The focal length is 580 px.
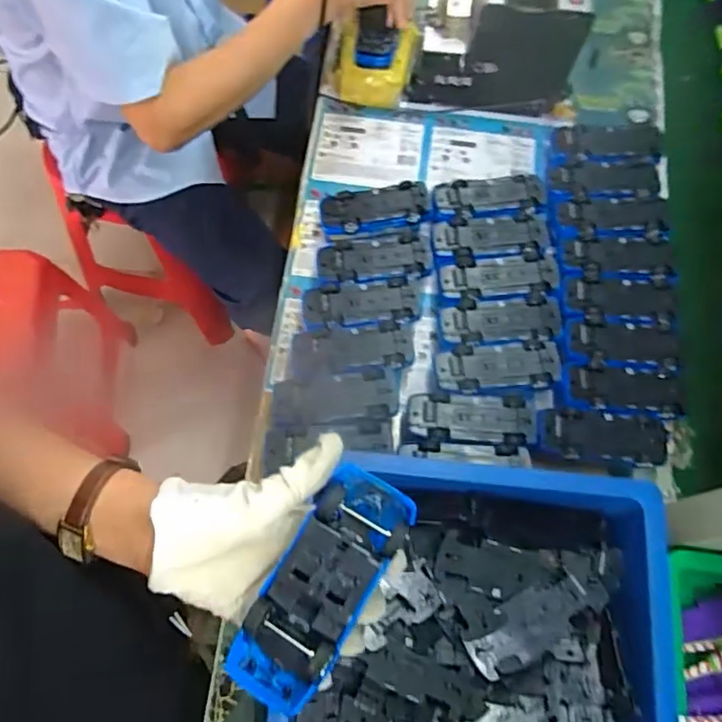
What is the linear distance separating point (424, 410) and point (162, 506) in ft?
1.14

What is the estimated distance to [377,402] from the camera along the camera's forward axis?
606 mm

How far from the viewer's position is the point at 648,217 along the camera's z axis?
2.346ft

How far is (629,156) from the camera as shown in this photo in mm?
747

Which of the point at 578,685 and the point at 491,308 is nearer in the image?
the point at 578,685

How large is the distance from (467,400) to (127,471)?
374mm

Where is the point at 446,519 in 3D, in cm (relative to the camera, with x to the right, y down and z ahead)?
(7.5, 14.1, 52.0)

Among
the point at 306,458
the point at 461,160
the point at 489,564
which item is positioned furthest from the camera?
the point at 461,160

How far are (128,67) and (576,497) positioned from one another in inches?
25.21

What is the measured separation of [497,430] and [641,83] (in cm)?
56.3

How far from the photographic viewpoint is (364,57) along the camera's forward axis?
30.64 inches

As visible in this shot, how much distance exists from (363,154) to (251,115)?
0.38m

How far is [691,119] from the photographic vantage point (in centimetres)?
83.7

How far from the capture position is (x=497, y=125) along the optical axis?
0.81 metres

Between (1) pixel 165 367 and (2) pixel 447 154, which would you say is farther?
(1) pixel 165 367

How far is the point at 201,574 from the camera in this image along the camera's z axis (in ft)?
1.03

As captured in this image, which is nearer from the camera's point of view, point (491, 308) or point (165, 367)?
point (491, 308)

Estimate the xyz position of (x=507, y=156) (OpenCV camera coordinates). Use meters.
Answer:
(0.187, -0.263, 0.794)

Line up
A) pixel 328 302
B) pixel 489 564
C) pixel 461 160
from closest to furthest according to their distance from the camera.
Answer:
pixel 489 564, pixel 328 302, pixel 461 160

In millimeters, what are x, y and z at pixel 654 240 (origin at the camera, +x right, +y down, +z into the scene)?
(329, -135, 702)

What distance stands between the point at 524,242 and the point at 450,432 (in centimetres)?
24.6

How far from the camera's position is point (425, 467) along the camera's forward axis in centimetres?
51.3

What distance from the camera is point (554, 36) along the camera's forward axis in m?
0.72
